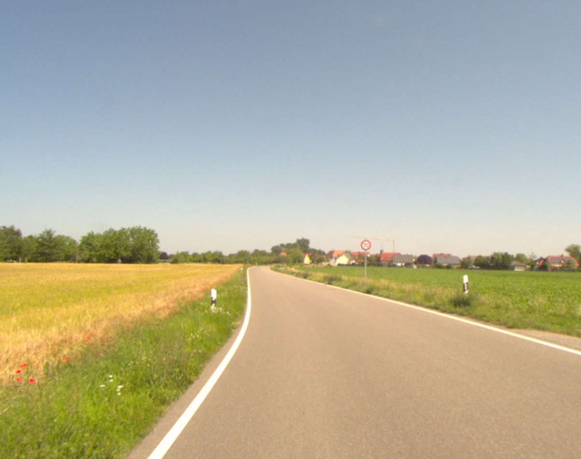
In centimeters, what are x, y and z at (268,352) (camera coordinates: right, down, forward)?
(-40, 245, 861)

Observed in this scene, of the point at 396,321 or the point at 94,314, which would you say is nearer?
the point at 396,321

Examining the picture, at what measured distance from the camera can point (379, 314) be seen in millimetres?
13466

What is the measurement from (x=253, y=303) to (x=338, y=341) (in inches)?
412

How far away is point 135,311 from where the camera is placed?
14.5 meters

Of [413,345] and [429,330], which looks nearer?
[413,345]

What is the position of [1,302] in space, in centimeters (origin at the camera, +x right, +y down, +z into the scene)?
(-1159, 301, 1849)

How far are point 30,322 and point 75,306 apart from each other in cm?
456

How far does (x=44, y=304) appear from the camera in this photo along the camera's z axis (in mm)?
18403

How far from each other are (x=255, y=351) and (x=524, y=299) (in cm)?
2452

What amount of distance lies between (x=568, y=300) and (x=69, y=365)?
2883cm

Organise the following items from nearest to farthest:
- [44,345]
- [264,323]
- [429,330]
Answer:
1. [44,345]
2. [429,330]
3. [264,323]

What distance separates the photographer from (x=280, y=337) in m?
10.3

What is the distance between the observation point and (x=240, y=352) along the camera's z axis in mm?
8910

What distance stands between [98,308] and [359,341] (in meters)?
10.4

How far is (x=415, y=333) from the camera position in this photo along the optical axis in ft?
32.4

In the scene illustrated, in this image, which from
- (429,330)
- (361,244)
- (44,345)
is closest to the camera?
(44,345)

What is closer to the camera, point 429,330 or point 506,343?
point 506,343

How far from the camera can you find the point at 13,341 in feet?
31.3

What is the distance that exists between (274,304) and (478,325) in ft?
31.6

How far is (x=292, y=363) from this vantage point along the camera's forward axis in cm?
744

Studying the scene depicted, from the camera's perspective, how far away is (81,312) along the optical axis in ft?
47.2

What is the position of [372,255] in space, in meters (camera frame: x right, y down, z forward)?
(4.73, 1.48, 24.51)
